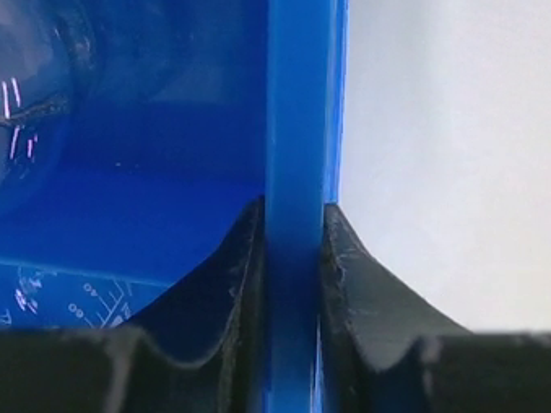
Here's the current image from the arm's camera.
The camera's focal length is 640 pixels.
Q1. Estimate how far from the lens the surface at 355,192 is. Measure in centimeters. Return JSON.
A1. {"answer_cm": 21}

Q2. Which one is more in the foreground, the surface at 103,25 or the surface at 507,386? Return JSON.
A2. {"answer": "surface at 507,386"}

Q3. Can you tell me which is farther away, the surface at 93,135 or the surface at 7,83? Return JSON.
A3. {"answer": "surface at 93,135"}

